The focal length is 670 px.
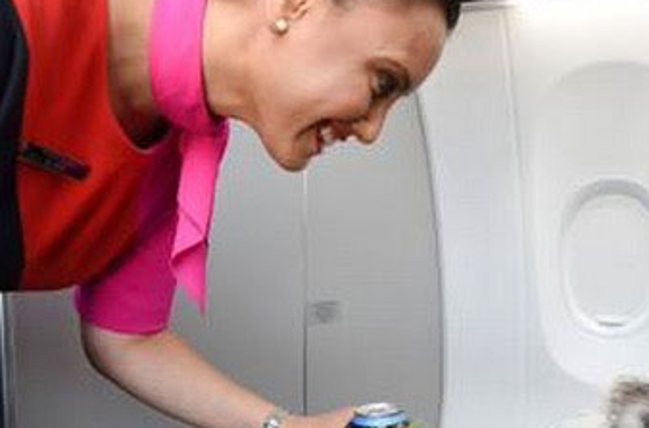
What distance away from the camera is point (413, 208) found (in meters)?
2.45

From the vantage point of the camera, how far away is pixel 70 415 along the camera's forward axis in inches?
47.6

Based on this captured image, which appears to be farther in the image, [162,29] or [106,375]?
[106,375]

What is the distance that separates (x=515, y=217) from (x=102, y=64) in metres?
1.95

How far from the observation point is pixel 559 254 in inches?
94.7

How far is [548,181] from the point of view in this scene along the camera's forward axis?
243cm

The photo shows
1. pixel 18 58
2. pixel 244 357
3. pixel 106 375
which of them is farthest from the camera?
pixel 244 357

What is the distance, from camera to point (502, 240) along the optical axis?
8.21 feet

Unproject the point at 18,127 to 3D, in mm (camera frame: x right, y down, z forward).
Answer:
(-286, -77, 718)

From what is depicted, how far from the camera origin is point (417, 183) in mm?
2501

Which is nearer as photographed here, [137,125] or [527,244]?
[137,125]

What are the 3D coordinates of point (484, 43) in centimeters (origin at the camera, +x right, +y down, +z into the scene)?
(58, -60, 245)

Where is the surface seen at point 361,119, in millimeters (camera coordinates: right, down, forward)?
(46, -101, 770)

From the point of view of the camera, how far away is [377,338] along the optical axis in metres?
2.18

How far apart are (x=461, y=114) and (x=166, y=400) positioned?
178cm

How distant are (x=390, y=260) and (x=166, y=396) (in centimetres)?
129

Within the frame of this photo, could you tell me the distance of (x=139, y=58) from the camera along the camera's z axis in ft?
2.65

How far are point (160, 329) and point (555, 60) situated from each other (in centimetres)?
179

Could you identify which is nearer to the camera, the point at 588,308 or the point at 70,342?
the point at 70,342

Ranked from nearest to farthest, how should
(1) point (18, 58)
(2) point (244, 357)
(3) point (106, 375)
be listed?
(1) point (18, 58)
(3) point (106, 375)
(2) point (244, 357)

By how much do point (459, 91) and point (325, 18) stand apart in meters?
1.89

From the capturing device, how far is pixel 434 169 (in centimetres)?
260

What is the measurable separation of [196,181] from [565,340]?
1.94 m
